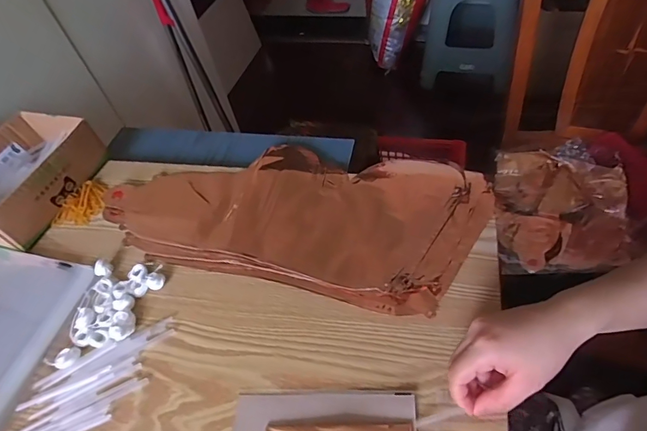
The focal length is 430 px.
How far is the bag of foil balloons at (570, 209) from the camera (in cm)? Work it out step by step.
Edges: (495, 208), (626, 208)
Physical size ≈ 26.6 cm
Size in the image = 626 - 495 = 131 px
Distance from the camera = focal length · physical size / size in the image = 430 · 26.6 / 131 = 87.3 cm
